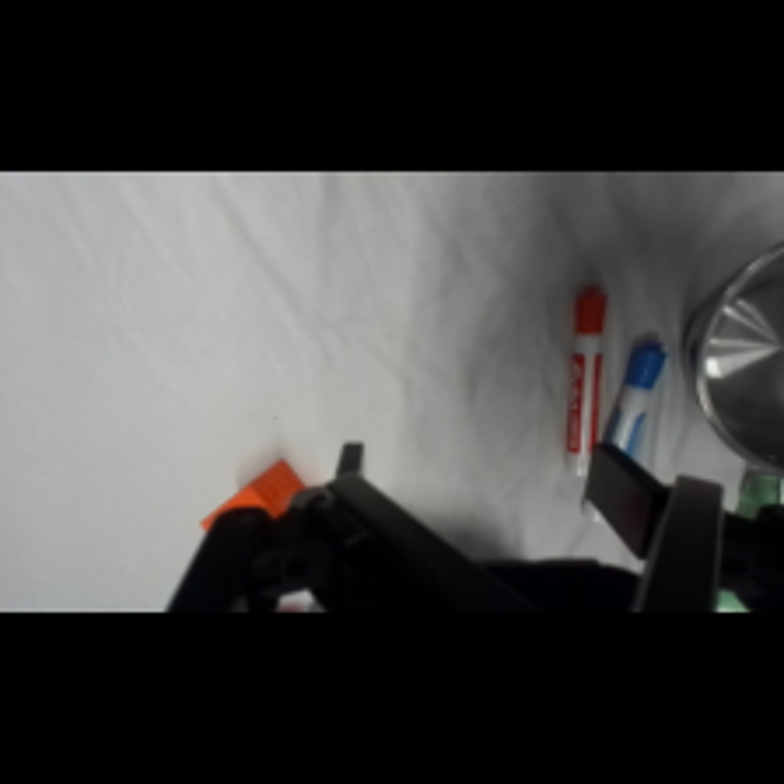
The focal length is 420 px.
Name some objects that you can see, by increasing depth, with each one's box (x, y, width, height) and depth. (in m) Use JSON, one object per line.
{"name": "silver metal pot", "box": [686, 245, 98, 231], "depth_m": 0.257}
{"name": "red marker", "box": [567, 287, 39, 189], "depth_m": 0.269}
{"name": "blue marker", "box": [606, 340, 62, 118], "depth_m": 0.282}
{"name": "orange box", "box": [203, 462, 101, 70], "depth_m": 0.332}

